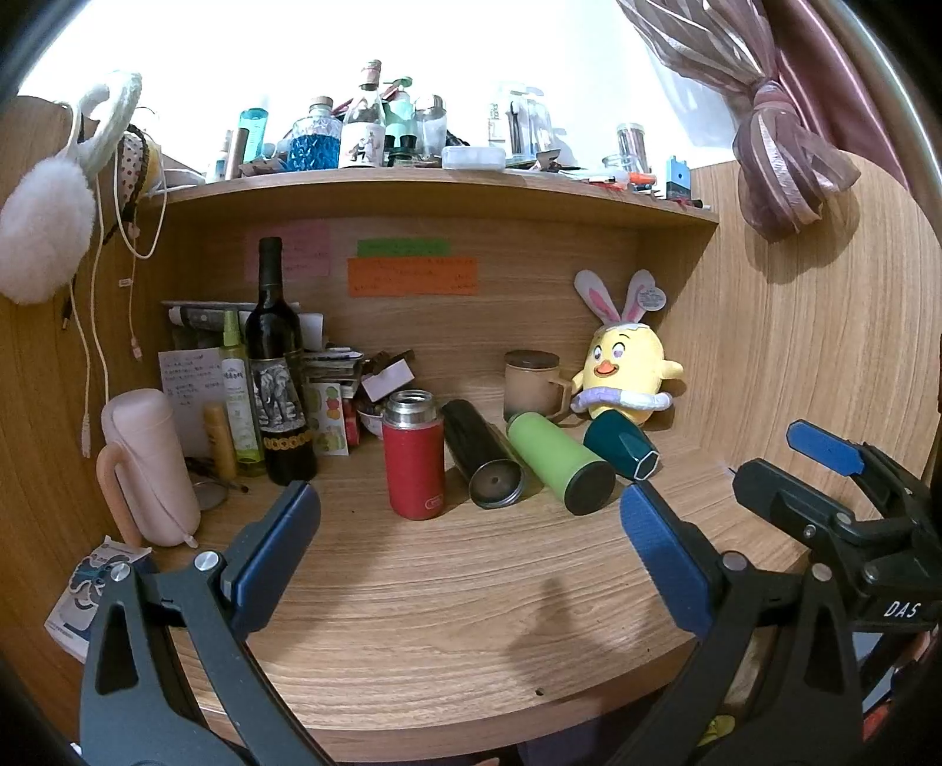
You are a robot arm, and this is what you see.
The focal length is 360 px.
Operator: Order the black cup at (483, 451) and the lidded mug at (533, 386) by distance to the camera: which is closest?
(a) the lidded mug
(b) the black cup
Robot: (b) the black cup
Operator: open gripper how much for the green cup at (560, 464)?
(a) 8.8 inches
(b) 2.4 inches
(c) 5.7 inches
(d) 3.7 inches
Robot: (b) 2.4 inches
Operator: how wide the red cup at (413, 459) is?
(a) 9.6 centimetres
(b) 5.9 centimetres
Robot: (b) 5.9 centimetres
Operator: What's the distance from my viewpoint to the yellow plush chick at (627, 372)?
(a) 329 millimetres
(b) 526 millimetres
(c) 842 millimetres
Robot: (b) 526 millimetres
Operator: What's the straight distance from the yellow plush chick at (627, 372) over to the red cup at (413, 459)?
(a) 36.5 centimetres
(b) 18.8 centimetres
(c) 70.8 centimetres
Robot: (a) 36.5 centimetres
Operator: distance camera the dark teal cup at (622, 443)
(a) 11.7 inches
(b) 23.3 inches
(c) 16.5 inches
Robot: (c) 16.5 inches
